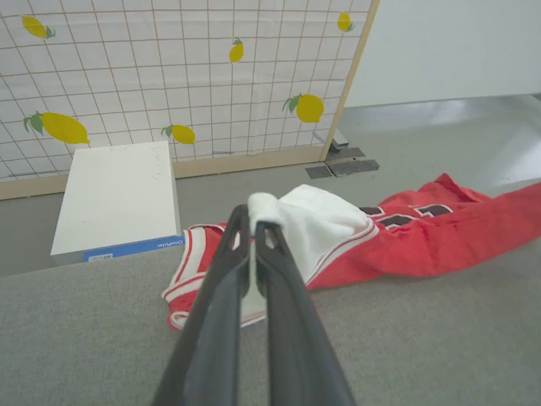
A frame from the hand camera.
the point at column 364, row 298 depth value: 10 inches.
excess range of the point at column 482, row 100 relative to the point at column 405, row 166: 15 inches.
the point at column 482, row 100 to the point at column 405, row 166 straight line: 30 inches.
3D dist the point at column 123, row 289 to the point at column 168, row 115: 20 inches.
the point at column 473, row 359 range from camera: 9 inches.
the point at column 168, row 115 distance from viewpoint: 25 inches.
